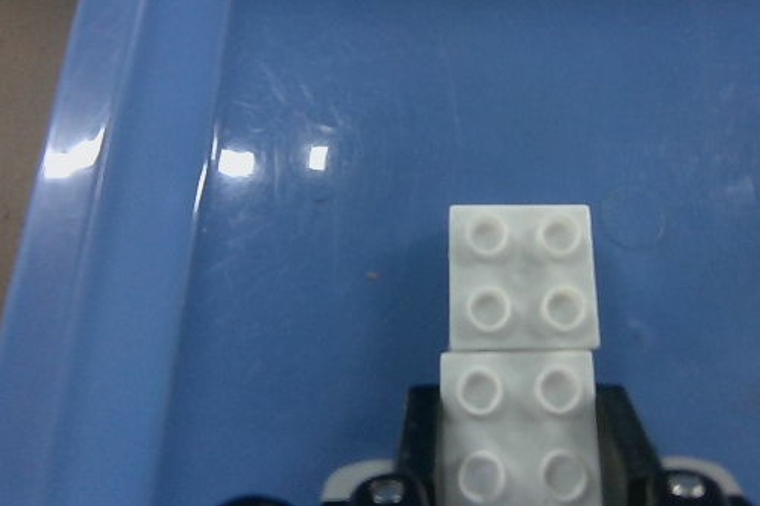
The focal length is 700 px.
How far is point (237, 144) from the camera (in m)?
0.178
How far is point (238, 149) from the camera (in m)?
0.178
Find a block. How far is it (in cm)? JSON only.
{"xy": [524, 281], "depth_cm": 14.7}
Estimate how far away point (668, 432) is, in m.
0.160
